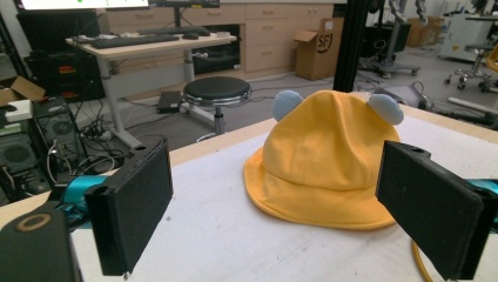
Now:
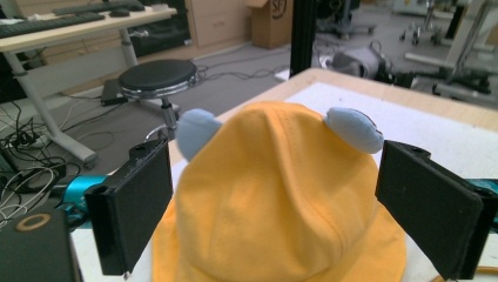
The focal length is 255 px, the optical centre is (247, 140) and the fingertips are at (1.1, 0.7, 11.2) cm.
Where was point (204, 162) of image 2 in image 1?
[290, 121]
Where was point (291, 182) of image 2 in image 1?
[345, 132]
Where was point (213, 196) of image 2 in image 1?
[292, 141]
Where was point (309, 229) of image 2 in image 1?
[354, 157]
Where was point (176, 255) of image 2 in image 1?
[264, 176]
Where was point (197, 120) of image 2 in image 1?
[289, 95]
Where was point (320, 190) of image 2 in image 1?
[360, 142]
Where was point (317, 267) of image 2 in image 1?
[356, 182]
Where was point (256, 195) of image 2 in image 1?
[321, 141]
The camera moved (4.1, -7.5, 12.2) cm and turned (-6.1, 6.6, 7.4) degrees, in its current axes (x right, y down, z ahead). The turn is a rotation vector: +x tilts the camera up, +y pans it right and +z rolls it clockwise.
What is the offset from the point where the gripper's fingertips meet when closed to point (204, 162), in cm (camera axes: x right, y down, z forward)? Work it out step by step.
Match in image 1: (290, 121)
Lens distortion: small
Without the rotation = (290, 121) rotated by (6.1, -6.6, -7.4) degrees = (256, 90)
Parallax in y = 90 - 162 = -72 px
Pixels from centre = 90 - 140 = -50 px
Depth = (focal length * move down - pixels from centre * move ahead) / parallax = (255 * (-7.5) - (-50) * 12.2) / (-72) = (-1912.5 - (-610)) / (-72) = -1302.5 / (-72) = 18.1 cm
Right of the camera = (x - centre x) * depth / focal length = (204 - 247) * 18.1 / 255 = -3.1 cm
Down from the camera = (y - centre y) * depth / focal length = (162 - 140) * 18.1 / 255 = 1.6 cm
Offset = (right, down, depth) - fingertips = (-3.1, 1.6, 18.1) - (1.1, 0.7, 11.2) = (-4.2, 0.9, 6.9) cm
Between the fingers? no
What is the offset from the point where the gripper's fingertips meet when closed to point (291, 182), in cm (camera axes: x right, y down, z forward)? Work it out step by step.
Match in image 1: (345, 132)
Lens distortion: small
Without the rotation = (345, 132) rotated by (6.1, -6.6, -7.4) degrees = (310, 95)
Parallax in y = 95 - 182 = -87 px
Pixels from centre = 95 - 140 = -45 px
Depth = (focal length * move down - pixels from centre * move ahead) / parallax = (255 * (-7.5) - (-45) * 12.2) / (-87) = (-1912.5 - (-549)) / (-87) = -1363.5 / (-87) = 15.7 cm
Right of the camera = (x - centre x) * depth / focal length = (291 - 247) * 15.7 / 255 = 2.7 cm
Down from the camera = (y - centre y) * depth / focal length = (182 - 140) * 15.7 / 255 = 2.6 cm
Offset = (right, down, depth) - fingertips = (2.7, 2.6, 15.7) - (1.1, 0.7, 11.2) = (1.6, 1.9, 4.5) cm
Between the fingers? no
